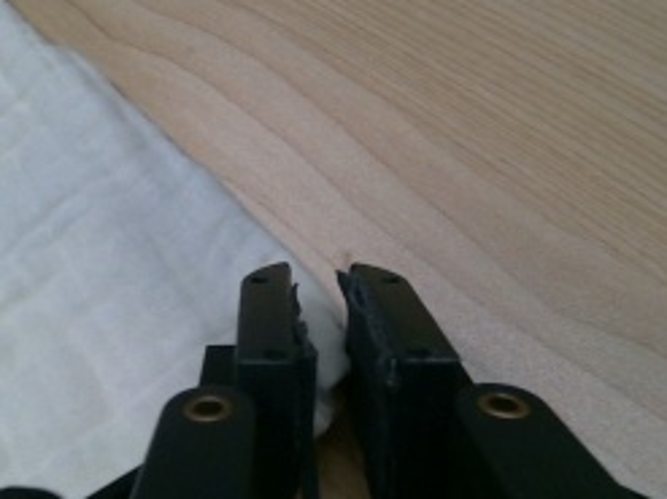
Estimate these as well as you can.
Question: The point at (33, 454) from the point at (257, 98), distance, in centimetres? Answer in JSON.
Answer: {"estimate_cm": 9.6}

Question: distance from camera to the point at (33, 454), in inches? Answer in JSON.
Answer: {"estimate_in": 3.3}

